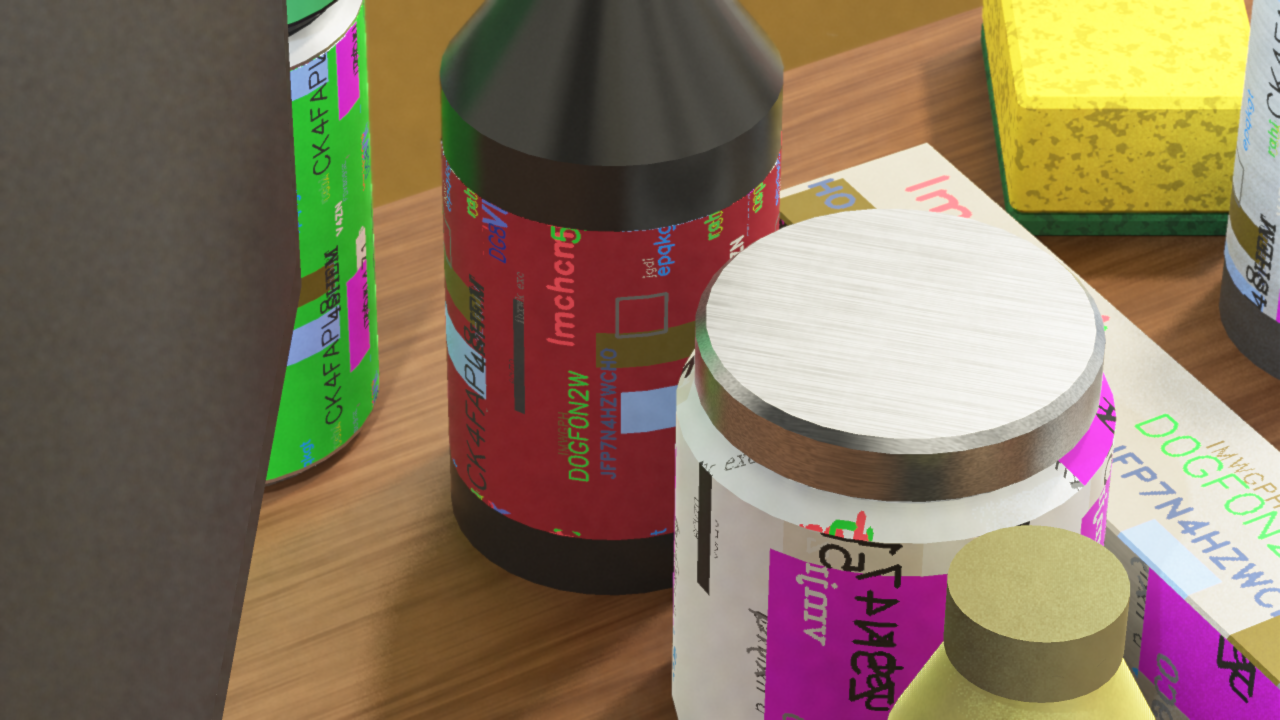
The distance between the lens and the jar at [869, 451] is 73 centimetres.
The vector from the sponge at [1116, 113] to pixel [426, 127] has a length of 177 centimetres.
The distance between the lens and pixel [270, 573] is 85 centimetres.
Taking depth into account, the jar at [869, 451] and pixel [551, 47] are 11 centimetres apart.
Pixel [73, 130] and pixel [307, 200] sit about 35 centimetres from each other.
